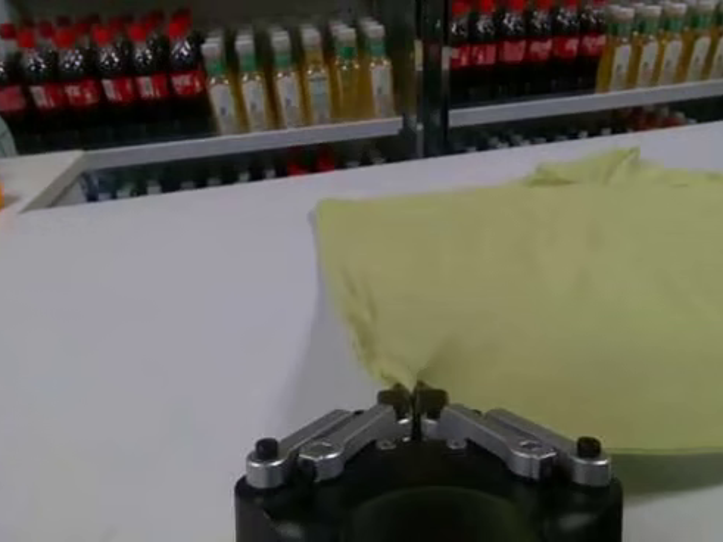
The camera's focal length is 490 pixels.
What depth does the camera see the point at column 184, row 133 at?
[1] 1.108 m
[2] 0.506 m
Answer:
1
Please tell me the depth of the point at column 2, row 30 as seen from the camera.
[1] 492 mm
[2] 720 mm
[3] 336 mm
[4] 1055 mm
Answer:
4
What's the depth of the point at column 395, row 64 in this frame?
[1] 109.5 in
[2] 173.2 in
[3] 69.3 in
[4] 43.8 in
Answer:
4
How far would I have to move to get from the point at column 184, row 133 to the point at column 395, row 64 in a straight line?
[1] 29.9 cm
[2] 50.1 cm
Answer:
2
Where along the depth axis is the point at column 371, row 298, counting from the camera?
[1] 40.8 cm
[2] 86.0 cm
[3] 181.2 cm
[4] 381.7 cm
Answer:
1
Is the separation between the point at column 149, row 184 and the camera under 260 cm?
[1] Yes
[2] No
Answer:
1
